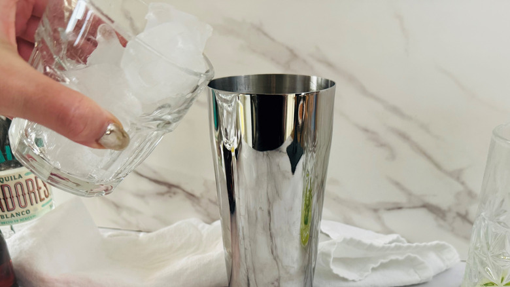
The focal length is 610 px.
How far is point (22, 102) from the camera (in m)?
0.353
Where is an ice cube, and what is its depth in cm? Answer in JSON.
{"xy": [172, 52], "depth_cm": 37.6}
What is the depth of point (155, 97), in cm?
36.9
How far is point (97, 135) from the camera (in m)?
0.349
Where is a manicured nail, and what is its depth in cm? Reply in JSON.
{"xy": [114, 137], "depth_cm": 35.3}
